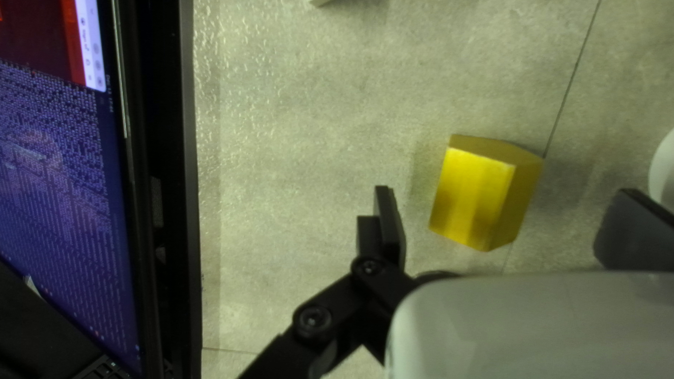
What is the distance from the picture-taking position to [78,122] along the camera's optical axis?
17.6 centimetres

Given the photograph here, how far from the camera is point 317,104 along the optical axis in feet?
0.576

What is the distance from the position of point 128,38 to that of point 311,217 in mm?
113

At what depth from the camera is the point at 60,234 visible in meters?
0.223

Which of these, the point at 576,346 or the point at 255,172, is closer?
the point at 576,346

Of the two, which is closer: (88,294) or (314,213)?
(314,213)

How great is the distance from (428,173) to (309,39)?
8.5 cm

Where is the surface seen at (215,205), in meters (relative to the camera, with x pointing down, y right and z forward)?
(0.008, -0.064, 0.197)

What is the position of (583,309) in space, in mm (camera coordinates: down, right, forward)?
(23, 48, 73)

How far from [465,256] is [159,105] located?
175 mm

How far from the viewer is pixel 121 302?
208 mm

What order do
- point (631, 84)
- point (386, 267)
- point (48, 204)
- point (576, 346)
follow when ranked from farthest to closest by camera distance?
point (48, 204) → point (631, 84) → point (386, 267) → point (576, 346)

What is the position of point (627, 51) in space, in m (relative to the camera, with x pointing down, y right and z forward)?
(-0.061, 0.127, 0.164)

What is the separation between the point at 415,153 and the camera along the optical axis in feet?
0.605

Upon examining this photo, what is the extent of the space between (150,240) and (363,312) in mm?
130

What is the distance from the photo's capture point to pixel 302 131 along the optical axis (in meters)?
0.181

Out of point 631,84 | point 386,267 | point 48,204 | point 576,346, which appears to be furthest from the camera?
point 48,204

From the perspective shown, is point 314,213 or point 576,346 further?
point 314,213

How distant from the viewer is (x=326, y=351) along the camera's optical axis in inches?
3.71

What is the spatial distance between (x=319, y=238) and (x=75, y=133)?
13.0 cm

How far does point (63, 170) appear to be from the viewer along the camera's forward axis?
0.198 metres

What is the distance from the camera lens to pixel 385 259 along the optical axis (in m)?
0.112

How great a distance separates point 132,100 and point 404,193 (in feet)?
0.431
